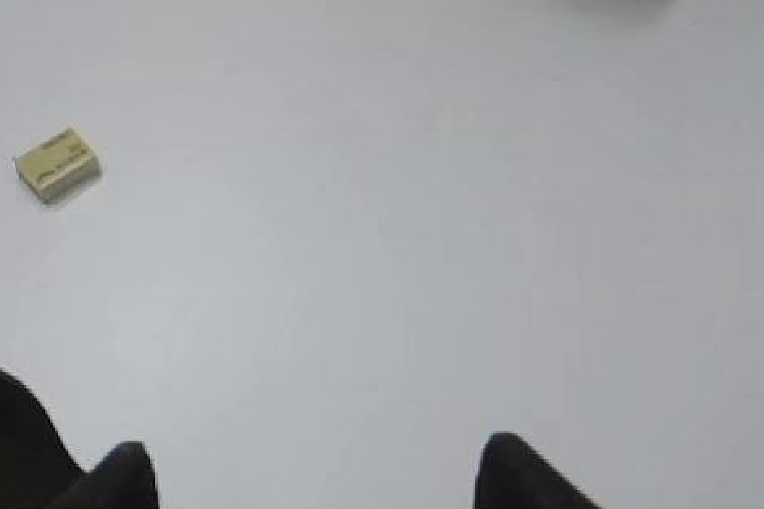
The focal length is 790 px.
The eraser near (62, 162) less wide than 2 in? Answer: yes
What depth does the camera see the eraser near (62, 162) at? Reply in plain English. Answer: I'd say 14 in.
